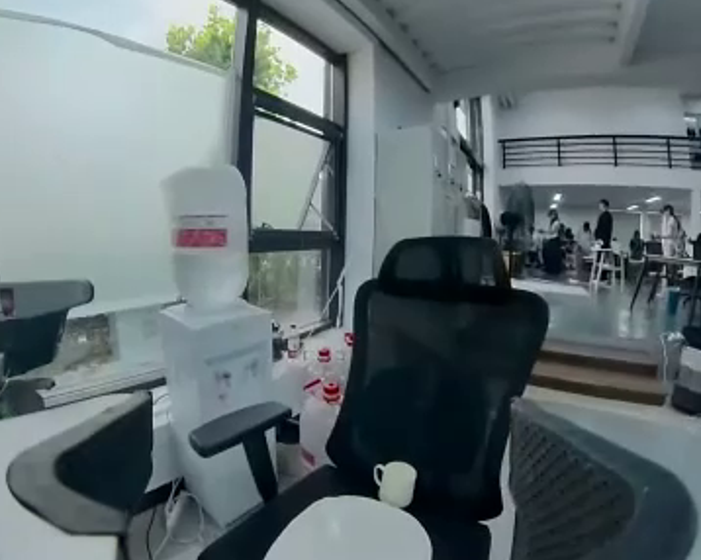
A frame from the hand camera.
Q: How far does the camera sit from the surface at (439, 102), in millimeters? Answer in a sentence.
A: Seen from the camera, the surface at (439, 102) lies at a depth of 2761mm.
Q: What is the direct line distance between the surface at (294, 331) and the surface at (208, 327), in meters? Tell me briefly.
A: Straight-line distance, the surface at (294, 331) to the surface at (208, 327): 0.902m.
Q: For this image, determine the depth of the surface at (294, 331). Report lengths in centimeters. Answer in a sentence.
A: The range from the camera to the surface at (294, 331) is 168.2cm.
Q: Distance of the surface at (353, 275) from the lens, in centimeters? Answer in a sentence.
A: The z-distance from the camera to the surface at (353, 275) is 220.5cm.
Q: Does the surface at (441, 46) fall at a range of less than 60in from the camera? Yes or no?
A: no
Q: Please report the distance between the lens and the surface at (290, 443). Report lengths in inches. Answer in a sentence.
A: The surface at (290, 443) lies at roughly 47.4in from the camera.
